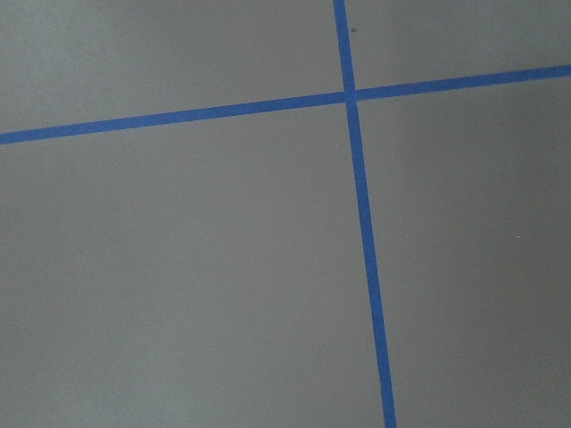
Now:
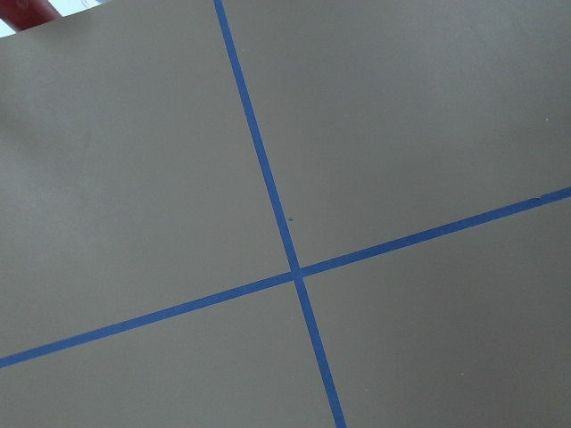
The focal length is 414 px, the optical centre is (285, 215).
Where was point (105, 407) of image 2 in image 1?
[105, 209]
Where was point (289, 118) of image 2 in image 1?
out of view
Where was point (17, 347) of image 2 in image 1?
[5, 126]
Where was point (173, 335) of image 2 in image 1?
[194, 142]
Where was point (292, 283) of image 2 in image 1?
[343, 105]
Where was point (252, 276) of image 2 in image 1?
[297, 90]
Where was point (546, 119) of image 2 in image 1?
out of view
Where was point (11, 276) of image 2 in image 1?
[4, 42]
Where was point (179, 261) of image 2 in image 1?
[212, 57]
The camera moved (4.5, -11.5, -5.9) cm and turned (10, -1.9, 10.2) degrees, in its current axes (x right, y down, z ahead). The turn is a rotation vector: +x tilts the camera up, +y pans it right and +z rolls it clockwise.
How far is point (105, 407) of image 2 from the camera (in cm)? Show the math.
Same point in image 1: (105, 209)
Lens distortion: small
With the camera's turn undone = (105, 209) rotated by (-10, 1.9, -10.2) degrees = (126, 312)
Parallax in y = 312 - 407 = -95 px
Pixels from centre = 312 - 215 = 97 px
Depth = (focal length · move down - pixels from centre · move ahead) / parallax = (414 · (-11.5) - 97 · (-5.9)) / (-95) = (-4761 - (-572.3)) / (-95) = -4188.7 / (-95) = 44.1 cm
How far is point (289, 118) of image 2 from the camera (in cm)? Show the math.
Same point in image 1: out of view, so can't triangulate
Depth by eye ≈ 47.8 cm
